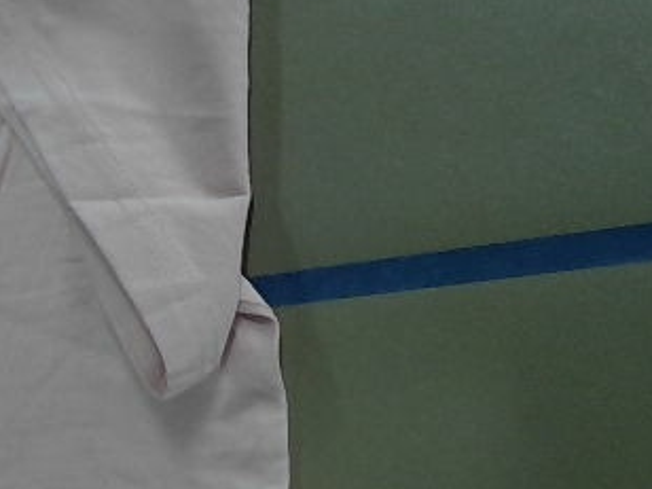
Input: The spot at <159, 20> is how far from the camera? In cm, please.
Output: around 29.5 cm
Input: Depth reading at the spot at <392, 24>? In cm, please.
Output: around 28.5 cm
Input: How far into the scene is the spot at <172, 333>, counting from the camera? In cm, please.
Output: around 26.9 cm
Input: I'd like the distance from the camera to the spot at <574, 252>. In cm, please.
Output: around 26.5 cm
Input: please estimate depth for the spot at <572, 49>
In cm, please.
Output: around 27.0 cm
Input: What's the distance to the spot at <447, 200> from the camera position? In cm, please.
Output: around 27.6 cm
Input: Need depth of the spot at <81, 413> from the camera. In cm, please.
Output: around 29.9 cm
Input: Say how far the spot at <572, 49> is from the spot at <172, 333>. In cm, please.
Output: around 13.5 cm
